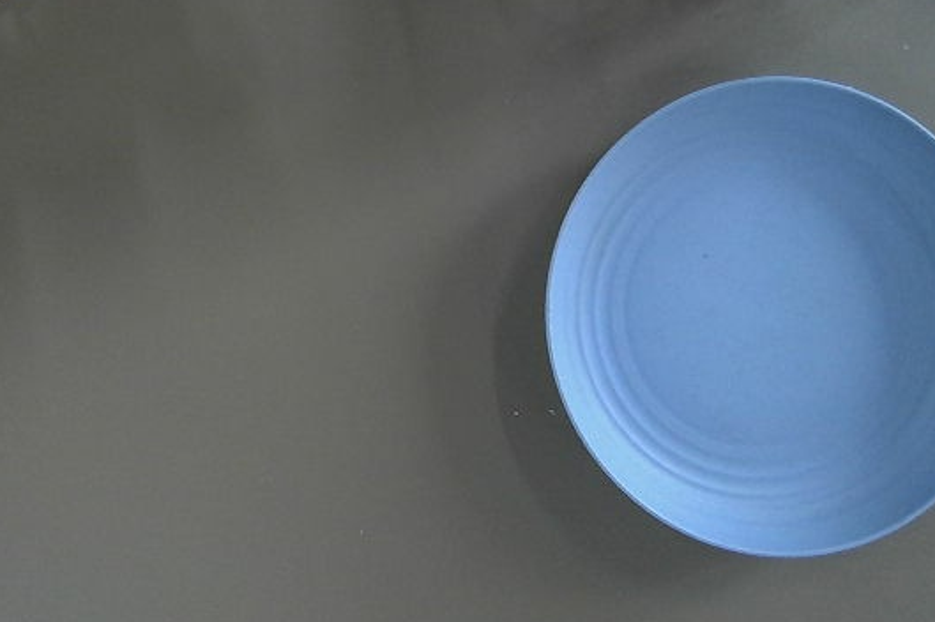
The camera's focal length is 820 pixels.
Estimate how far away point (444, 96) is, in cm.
41.1
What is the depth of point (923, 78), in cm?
42.0
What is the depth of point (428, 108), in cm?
41.1
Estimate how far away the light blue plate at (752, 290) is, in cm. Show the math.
Physical size ≈ 22.5 cm
Edges: (750, 80), (750, 552)
Size in the image = 552 − 80 = 472 px
Depth = focal length × physical size / size in the image = 820 × 22.5 / 472 = 39.1 cm
